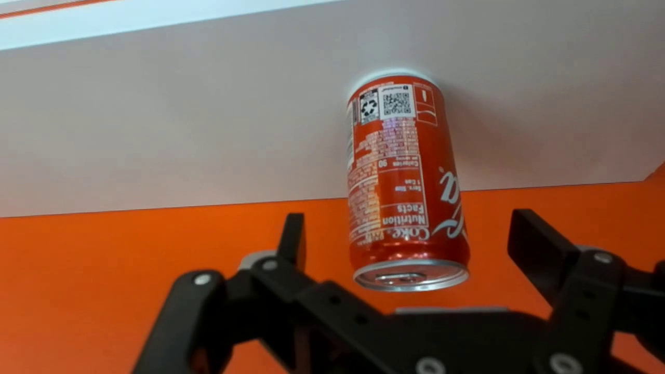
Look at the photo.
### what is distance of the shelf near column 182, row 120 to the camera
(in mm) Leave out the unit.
257

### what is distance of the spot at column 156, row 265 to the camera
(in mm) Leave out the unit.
366

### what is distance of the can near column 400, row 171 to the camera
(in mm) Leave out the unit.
183

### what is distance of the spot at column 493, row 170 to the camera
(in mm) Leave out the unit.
311

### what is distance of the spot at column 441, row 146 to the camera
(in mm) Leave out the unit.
196

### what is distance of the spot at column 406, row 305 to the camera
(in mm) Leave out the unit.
309

